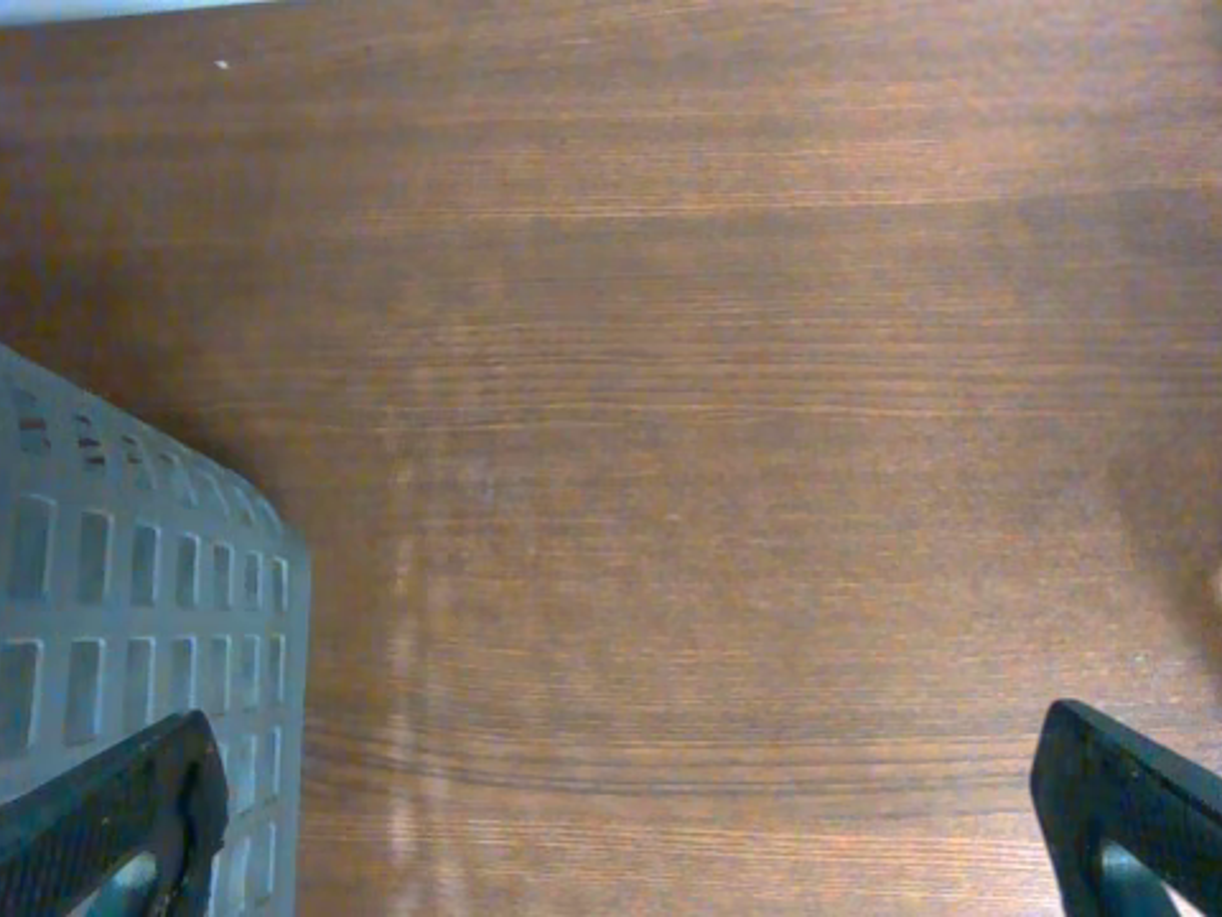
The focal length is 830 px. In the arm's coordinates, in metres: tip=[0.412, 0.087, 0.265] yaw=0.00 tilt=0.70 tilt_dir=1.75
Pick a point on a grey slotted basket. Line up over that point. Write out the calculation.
Grey slotted basket: pixel (62, 571)
Spot straight below the gripper: (720, 681)
Gap right in the picture ≈ -0.166 m
Gap up in the picture ≈ 0.029 m
Picture right, in the arm's axes = (cos(yaw), sin(yaw)) = (cos(0.00), sin(0.00)) = (1.000, 0.000)
Picture up, in the arm's axes = (-sin(yaw), cos(yaw)) = (0.000, 1.000)
Move = gap right × picture right + gap up × picture up = -0.166 × (1.000, 0.000) + 0.029 × (0.000, 1.000) = (-0.166, 0.029) m
Goal = tip + move = (0.412, 0.087) + (-0.166, 0.029) = (0.246, 0.116) m
Distance to move = √((-0.166)² + 0.029²) = 0.169 m
Lined up to begin with (within 0.02 m)? 0.169 ≥ 0.02, so no
